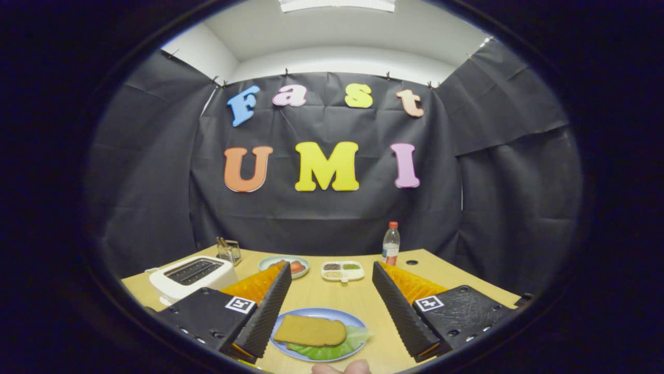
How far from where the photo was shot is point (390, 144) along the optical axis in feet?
3.191

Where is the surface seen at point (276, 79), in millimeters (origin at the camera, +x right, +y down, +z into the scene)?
(-466, -979, 947)

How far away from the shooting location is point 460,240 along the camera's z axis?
873 mm

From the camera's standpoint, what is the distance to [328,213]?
903 millimetres

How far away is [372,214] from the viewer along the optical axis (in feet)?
3.023

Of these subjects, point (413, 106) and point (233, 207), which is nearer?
point (233, 207)

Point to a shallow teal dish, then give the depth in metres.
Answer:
(303, 262), 0.622 metres

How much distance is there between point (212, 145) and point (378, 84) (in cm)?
129.2

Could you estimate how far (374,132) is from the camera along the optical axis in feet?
3.207

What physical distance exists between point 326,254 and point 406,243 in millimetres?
506

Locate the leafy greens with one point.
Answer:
(337, 347)

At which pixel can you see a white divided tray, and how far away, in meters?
(342,270), 0.557 meters

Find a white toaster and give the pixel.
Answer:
(189, 278)

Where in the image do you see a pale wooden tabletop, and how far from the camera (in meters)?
(441, 275), 0.417 meters

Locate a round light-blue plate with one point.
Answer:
(318, 312)

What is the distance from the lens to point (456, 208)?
0.915 meters

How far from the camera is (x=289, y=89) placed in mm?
954

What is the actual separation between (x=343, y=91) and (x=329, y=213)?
95.2 cm

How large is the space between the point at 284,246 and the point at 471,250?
1181mm

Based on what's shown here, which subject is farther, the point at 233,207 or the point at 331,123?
the point at 331,123

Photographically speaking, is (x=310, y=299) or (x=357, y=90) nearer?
(x=310, y=299)

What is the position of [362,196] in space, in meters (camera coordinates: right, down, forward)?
(0.142, 0.044, 0.930)

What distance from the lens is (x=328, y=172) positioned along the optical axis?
93.5 centimetres
